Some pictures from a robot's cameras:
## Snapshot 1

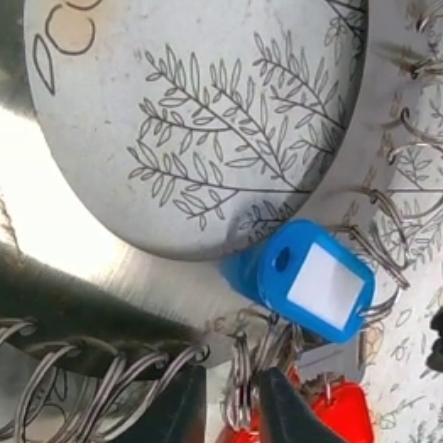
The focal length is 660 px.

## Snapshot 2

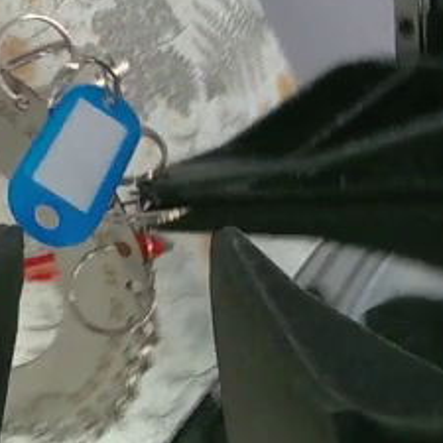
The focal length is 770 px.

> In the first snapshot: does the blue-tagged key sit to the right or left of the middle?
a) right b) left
a)
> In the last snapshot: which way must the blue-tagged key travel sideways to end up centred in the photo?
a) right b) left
a)
